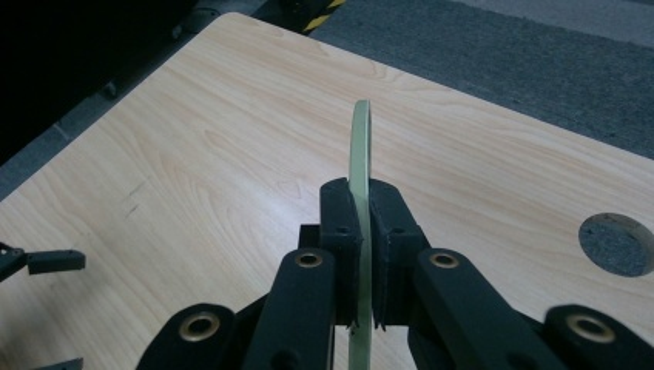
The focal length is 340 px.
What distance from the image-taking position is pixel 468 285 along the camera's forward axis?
63 mm

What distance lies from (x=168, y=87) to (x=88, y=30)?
3.798 feet

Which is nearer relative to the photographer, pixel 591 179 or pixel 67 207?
pixel 591 179

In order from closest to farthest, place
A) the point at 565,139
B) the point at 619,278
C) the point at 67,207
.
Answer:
the point at 619,278
the point at 565,139
the point at 67,207

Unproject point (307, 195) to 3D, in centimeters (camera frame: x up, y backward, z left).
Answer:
(-1.0, -32.2, 1.8)

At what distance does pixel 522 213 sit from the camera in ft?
0.90

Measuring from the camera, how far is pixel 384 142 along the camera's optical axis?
33.4 centimetres

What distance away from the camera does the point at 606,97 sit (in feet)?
3.21

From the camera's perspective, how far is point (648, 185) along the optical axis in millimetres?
264

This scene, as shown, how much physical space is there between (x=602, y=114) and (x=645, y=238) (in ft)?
3.02

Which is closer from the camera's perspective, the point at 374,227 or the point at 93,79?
the point at 374,227

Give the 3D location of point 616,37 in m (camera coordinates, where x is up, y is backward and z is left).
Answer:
(0.475, -1.078, -0.936)

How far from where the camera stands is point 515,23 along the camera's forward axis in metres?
1.19

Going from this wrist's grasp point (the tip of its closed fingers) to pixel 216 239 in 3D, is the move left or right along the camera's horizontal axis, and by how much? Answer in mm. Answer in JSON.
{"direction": "left", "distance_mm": 113}

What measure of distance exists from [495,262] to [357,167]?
20.5 cm

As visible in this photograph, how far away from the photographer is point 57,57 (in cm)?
123.4

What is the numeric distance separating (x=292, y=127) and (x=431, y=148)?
0.487ft

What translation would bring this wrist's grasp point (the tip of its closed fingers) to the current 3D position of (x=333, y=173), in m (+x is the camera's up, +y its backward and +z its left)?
(0.017, -0.216, 0.002)

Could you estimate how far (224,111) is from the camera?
1.321ft

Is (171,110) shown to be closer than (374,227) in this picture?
No

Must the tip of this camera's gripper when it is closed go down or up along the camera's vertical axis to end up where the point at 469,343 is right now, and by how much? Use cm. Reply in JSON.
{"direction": "down", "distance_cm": 1.7}

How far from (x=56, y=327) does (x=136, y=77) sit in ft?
4.76

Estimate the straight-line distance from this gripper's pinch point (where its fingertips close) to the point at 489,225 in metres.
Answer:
0.20

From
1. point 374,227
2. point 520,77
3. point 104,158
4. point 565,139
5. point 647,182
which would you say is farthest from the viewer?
point 520,77

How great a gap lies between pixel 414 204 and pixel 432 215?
0.02 metres

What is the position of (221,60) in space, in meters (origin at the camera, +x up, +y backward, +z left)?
(0.167, -0.452, 0.142)

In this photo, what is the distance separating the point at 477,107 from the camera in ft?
1.09
